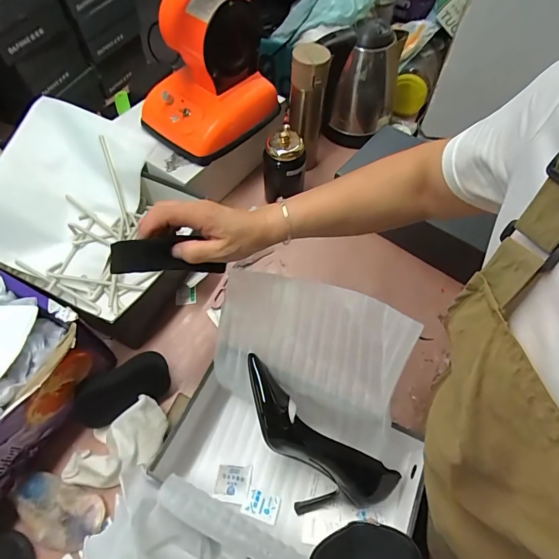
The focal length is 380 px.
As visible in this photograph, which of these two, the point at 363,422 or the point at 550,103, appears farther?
the point at 363,422

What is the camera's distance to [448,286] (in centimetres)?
67.9

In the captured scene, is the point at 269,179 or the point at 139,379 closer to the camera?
the point at 139,379

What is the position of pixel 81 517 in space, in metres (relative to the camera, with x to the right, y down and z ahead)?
(-0.246, 0.296, 0.489)

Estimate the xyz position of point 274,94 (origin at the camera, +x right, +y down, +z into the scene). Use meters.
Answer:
(-0.010, -0.357, 0.726)

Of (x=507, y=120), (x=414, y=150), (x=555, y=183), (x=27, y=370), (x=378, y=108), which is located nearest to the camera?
(x=555, y=183)

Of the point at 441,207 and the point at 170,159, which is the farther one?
the point at 170,159

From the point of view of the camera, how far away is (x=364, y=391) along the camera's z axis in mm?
473

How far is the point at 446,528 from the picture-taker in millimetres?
366

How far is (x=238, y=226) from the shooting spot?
0.406 m

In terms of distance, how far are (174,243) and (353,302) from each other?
8.63 inches

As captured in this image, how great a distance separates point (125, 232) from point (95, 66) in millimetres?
420

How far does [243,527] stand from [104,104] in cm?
92.8

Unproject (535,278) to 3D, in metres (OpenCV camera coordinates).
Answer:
(0.162, -0.001, 0.239)

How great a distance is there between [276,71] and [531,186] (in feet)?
2.358

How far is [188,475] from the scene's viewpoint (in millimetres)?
518

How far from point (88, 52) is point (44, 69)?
0.300ft

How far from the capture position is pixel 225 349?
51.4cm

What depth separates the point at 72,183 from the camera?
0.679 meters

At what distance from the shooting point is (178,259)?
15.72 inches

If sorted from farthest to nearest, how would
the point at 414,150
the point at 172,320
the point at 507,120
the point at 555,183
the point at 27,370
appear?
the point at 172,320
the point at 27,370
the point at 414,150
the point at 507,120
the point at 555,183

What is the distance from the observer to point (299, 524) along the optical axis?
0.490 metres

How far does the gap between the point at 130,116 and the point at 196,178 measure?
0.204 metres
